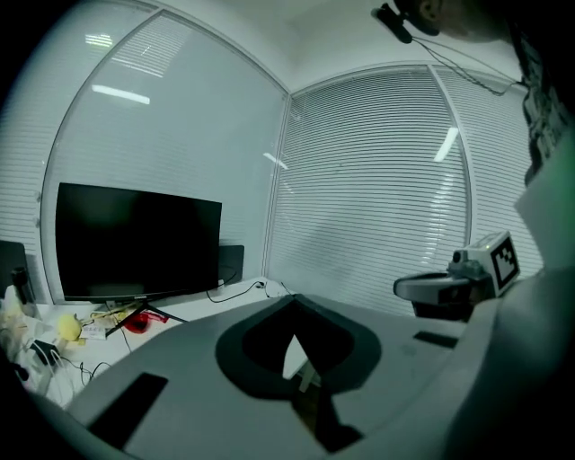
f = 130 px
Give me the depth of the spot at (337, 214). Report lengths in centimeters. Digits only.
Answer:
76.4
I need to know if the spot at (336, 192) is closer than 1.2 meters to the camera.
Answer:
yes
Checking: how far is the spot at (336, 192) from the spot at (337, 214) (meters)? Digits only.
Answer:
0.132
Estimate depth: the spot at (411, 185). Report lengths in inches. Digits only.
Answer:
20.7
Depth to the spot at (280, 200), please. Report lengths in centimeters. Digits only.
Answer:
103.0
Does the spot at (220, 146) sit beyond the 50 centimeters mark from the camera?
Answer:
yes
